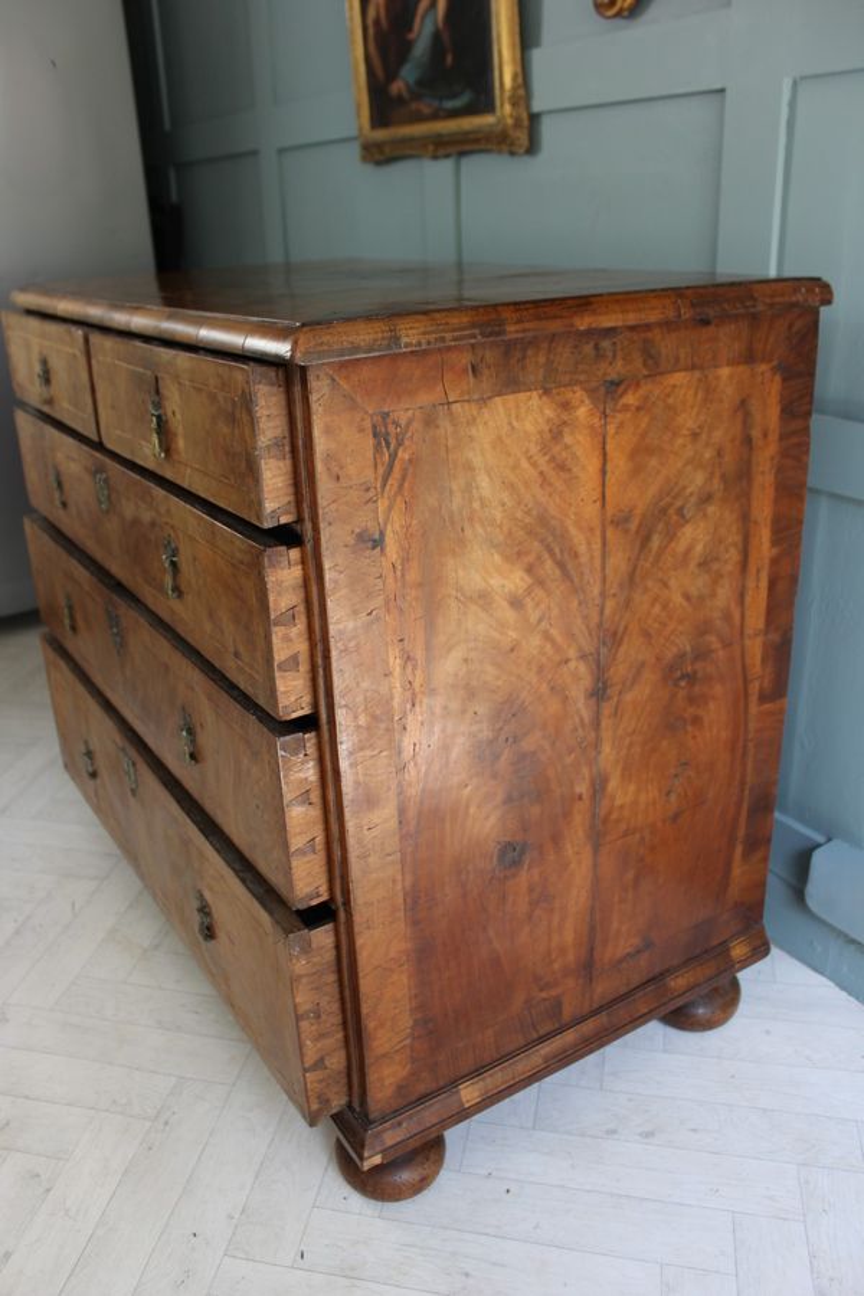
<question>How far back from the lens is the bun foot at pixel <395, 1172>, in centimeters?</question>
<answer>180.0 centimeters</answer>
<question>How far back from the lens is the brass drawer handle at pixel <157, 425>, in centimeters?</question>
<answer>172.8 centimeters</answer>
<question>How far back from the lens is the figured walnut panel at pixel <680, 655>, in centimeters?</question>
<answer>179.5 centimeters</answer>
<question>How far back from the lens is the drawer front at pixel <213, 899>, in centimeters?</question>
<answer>190.3 centimeters</answer>
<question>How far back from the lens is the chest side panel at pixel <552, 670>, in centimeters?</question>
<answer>170.8 centimeters</answer>
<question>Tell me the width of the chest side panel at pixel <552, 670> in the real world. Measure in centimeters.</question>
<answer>46.9 centimeters</answer>
